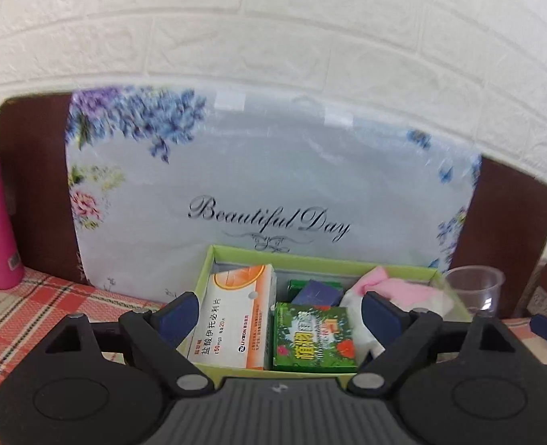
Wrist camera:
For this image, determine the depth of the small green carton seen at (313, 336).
about 8.5 inches
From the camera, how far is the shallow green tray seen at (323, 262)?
about 12.8 inches
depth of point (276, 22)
about 10.1 inches
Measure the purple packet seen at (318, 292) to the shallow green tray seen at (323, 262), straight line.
about 1.8 inches
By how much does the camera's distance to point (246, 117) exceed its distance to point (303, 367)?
about 3.3 inches
